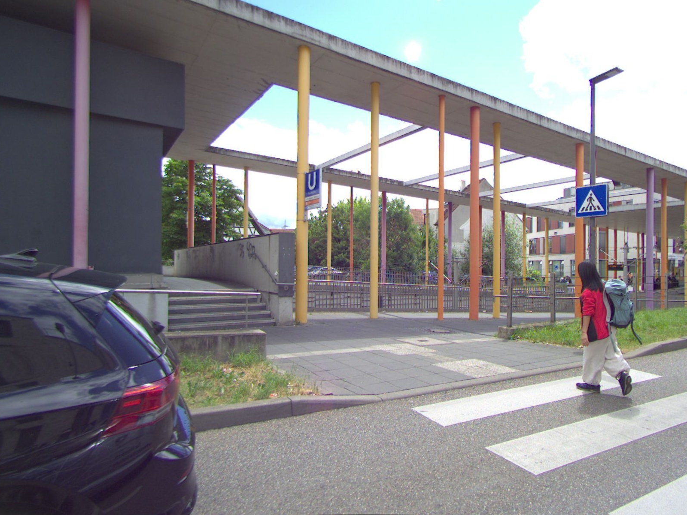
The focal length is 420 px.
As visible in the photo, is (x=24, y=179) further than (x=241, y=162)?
No

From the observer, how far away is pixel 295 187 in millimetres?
9825

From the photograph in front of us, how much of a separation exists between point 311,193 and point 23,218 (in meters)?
5.39

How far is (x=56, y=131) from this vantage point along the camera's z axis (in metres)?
8.48

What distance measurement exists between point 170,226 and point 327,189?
11.6 metres

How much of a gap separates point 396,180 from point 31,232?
19.2 m

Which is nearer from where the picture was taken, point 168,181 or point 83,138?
point 83,138

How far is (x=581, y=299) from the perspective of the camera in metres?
4.79

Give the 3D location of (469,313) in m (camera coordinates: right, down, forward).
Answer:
(3.90, 1.64, 12.77)

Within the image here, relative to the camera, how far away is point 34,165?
8.31m

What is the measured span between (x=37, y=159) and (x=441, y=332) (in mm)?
8493

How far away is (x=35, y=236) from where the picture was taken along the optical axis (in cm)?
834

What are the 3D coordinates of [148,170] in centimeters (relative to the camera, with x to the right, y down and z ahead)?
(-413, -177, 928)

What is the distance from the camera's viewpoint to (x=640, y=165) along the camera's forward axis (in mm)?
18725

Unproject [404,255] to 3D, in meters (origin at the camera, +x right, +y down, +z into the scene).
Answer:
(5.09, -0.20, 34.77)

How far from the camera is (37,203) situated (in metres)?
8.34

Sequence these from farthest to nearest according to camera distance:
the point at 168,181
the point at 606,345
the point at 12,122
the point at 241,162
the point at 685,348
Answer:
1. the point at 168,181
2. the point at 241,162
3. the point at 12,122
4. the point at 685,348
5. the point at 606,345

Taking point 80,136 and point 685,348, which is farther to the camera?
point 80,136

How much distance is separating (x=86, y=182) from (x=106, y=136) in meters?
1.02

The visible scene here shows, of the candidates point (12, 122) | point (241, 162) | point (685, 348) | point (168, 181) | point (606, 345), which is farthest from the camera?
point (168, 181)

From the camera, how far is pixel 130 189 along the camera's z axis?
29.8ft

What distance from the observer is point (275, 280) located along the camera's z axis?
9.24 meters

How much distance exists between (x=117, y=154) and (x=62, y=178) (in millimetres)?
1083
